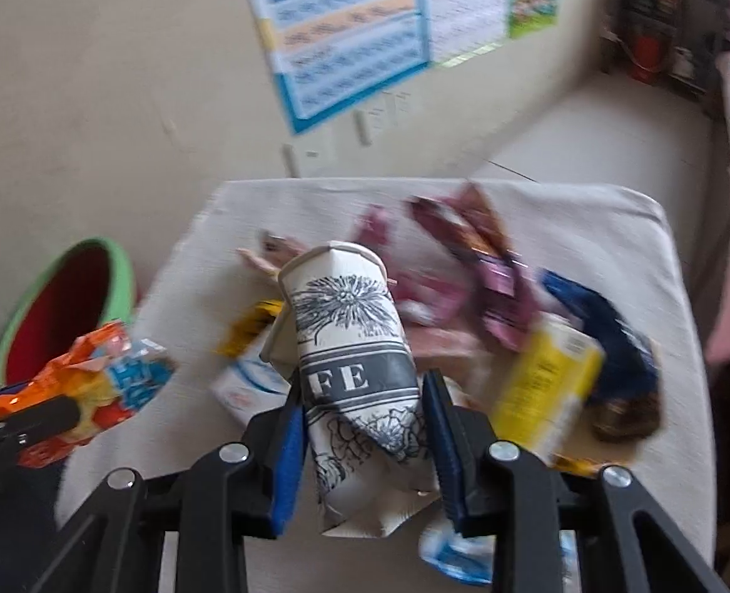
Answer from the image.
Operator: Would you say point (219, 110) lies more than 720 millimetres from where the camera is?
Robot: nope
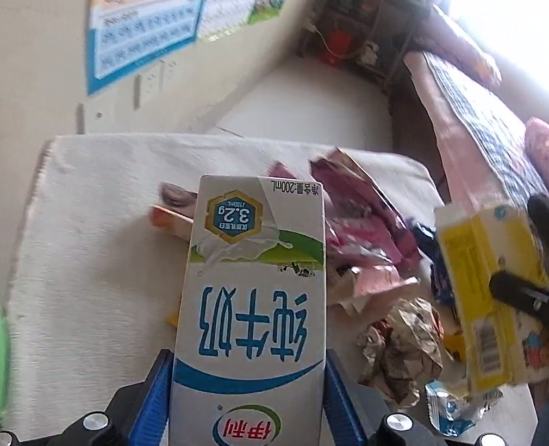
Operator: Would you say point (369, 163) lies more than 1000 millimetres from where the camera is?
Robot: nope
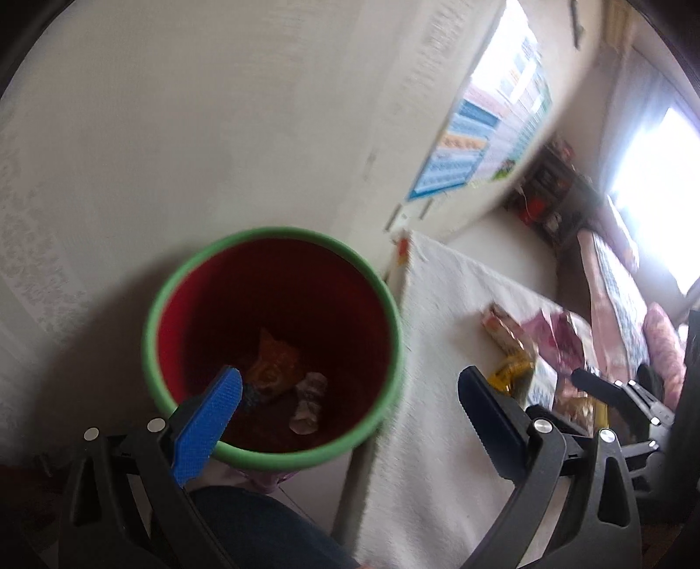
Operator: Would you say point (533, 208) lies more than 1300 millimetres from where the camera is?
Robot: yep
